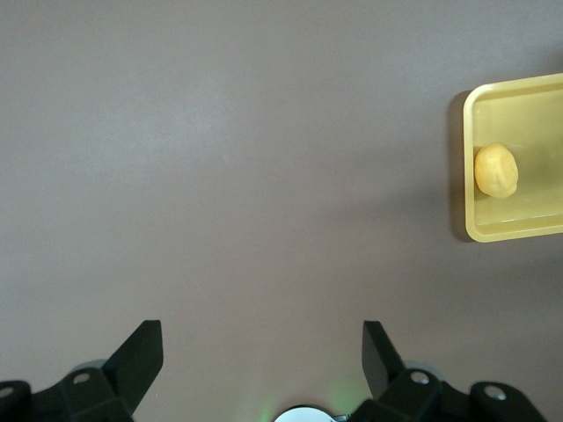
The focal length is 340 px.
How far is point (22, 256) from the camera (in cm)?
63.6
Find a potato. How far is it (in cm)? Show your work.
Position in the image: (496, 170)
Edges: (496, 143), (496, 198)
Size in pixels = 198 − 143 = 55 px
Actual size ≈ 8.7 cm
Depth = focal length × actual size ÷ size in pixels = 340 × 8.7 ÷ 55 = 53.8 cm
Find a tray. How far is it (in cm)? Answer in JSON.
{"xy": [515, 231], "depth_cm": 58.6}
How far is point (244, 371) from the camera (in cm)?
67.6
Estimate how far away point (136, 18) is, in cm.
53.9
